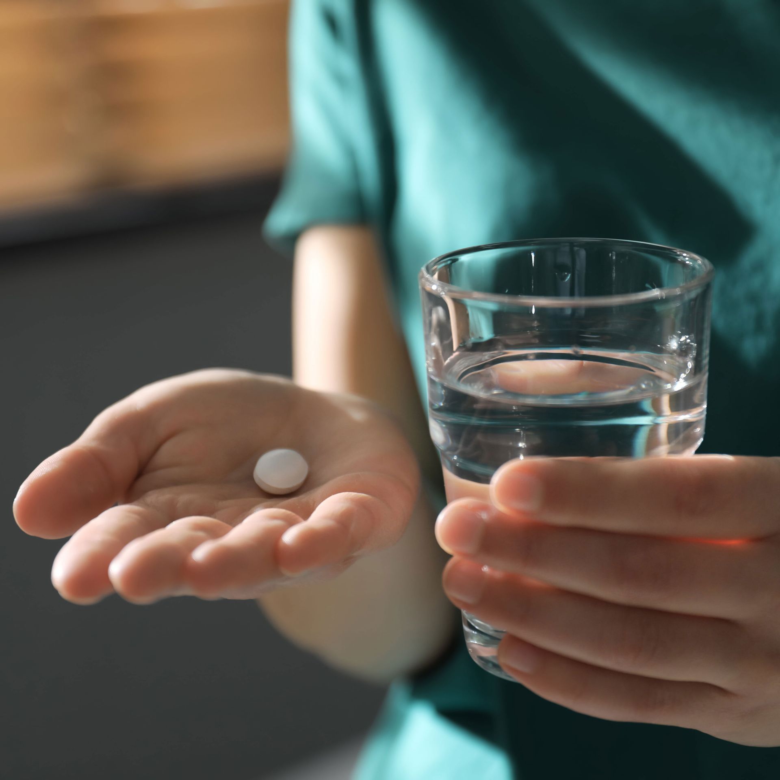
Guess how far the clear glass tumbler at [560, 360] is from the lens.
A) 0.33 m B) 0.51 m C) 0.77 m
A)

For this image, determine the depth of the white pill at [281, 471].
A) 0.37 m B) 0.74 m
A)

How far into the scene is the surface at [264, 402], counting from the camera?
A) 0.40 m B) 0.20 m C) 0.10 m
A)

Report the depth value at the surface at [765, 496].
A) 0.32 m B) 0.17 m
A)

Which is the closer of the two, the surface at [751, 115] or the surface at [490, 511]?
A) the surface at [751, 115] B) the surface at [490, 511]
B)

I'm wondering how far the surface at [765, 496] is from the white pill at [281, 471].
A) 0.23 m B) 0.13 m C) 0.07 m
B)

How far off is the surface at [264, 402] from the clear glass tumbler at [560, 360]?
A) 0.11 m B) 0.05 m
A)

